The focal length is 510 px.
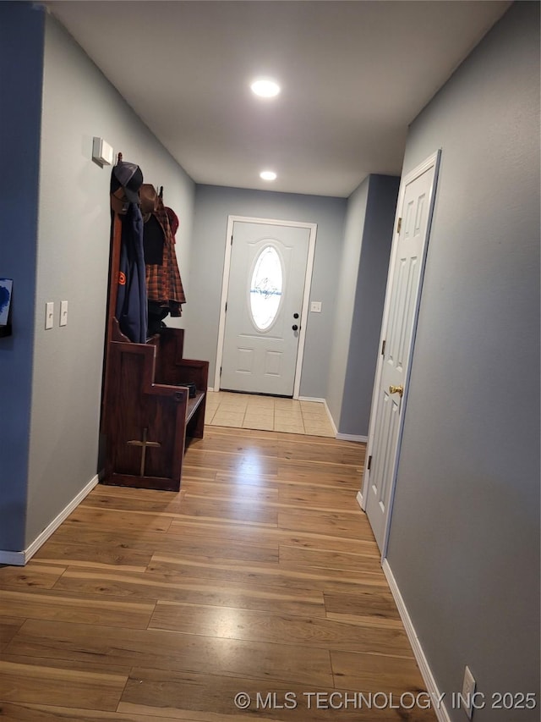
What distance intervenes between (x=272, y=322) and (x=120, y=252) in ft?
10.0

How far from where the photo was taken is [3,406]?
220cm

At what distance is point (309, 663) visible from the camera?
73.8 inches

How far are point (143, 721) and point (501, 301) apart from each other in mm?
1687

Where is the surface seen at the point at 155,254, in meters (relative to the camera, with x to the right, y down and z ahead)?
(-0.83, -0.77, 3.66)

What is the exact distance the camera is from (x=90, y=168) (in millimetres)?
2594

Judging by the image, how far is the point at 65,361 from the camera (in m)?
2.52

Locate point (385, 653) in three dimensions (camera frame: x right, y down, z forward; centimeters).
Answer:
(44, 113, 196)

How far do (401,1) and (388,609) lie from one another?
2.37 meters

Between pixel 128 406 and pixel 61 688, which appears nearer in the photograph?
pixel 61 688

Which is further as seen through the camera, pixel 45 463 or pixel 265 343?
pixel 265 343

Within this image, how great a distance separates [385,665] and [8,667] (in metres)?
1.34

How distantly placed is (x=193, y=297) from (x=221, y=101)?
3.22 meters

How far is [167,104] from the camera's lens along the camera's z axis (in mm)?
3041

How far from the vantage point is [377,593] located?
2.36m

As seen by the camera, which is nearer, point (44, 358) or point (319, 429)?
point (44, 358)

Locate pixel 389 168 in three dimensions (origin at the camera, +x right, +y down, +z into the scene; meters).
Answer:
(0.95, -1.54, 4.07)

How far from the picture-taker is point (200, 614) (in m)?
2.09

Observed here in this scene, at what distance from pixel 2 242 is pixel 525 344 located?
2.00 metres

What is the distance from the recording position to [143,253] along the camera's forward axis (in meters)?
3.16

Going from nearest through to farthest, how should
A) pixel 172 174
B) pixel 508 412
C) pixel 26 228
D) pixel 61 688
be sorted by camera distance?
pixel 508 412 < pixel 61 688 < pixel 26 228 < pixel 172 174

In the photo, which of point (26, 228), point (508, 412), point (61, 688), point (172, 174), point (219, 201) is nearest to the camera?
point (508, 412)

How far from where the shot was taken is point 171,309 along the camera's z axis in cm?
395
